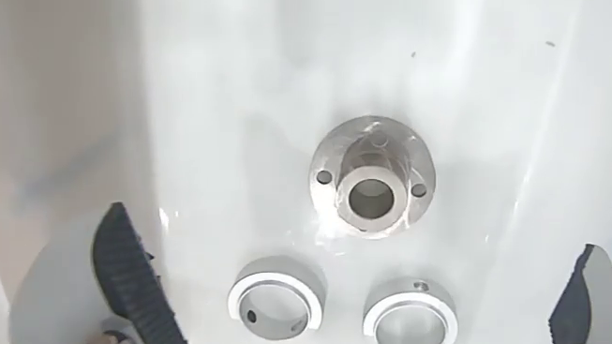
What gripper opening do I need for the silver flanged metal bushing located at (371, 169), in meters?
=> 0.057 meters
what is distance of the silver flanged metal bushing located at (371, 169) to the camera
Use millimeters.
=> 180 millimeters
